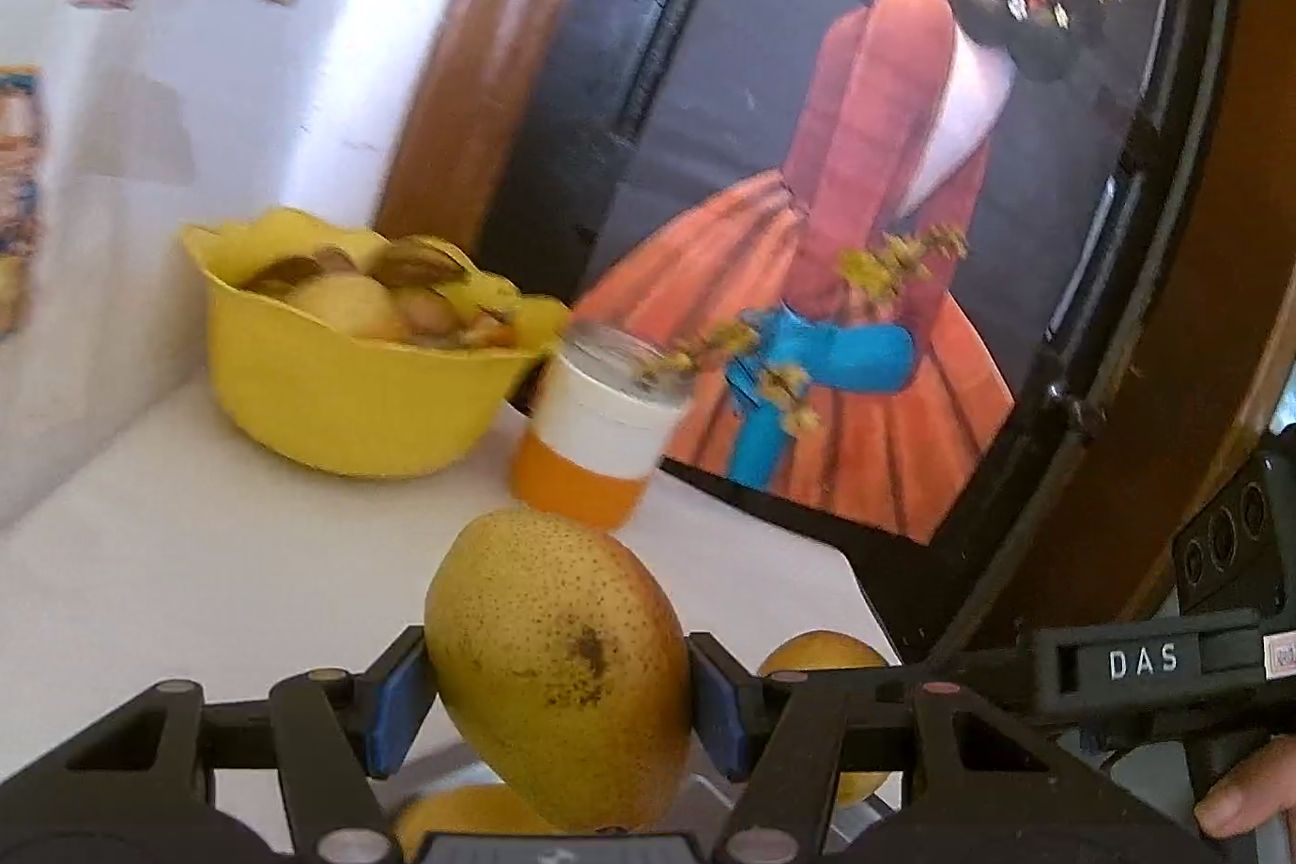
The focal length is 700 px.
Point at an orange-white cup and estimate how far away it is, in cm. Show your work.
Position in the image: (601, 424)
Edges: (536, 399), (661, 458)
Size in pixels = sqrt((661 - 536)^2 + (458 - 399)^2) = 138 px
Actual size: about 7.6 cm
Depth = focal length * actual size / size in pixels = 700 * 7.6 / 138 = 38.6 cm
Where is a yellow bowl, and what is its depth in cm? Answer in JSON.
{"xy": [341, 404], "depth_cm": 30.6}
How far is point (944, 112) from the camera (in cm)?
60.1
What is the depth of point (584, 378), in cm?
35.5
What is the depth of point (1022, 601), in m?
0.802
